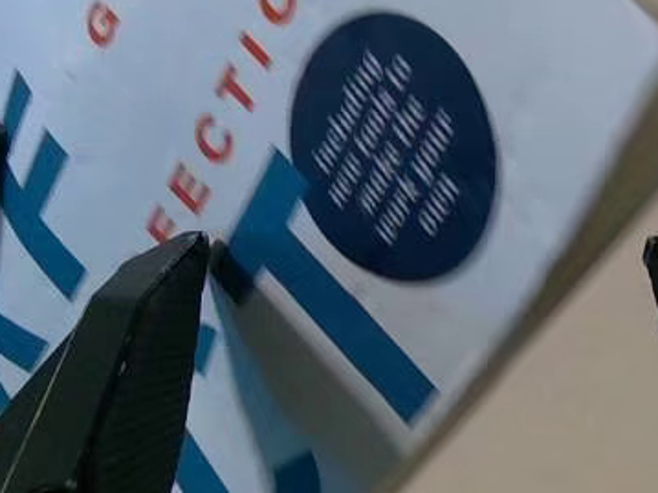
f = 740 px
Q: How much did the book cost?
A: Can't tell from the photo.
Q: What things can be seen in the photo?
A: A book, a beige surface and dark gripper fingers.
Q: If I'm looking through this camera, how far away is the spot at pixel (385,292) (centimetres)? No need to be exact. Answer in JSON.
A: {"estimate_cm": 9}
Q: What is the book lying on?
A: The book is lying on a plain beige surface.
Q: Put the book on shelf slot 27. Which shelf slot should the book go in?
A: Slot 27.
